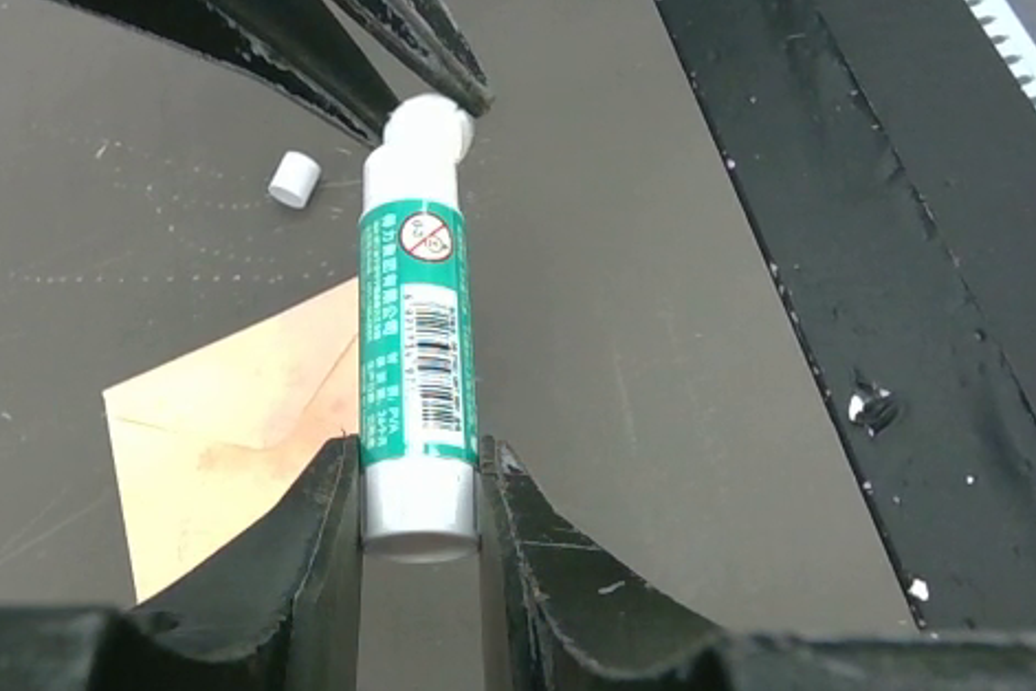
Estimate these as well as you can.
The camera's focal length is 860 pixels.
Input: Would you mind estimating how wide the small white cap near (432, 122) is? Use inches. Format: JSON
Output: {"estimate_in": 0.6}
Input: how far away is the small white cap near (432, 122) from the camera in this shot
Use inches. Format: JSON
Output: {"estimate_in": 6.3}
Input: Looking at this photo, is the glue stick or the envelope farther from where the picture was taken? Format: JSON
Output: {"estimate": "envelope"}
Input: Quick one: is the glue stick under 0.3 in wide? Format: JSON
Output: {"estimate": false}
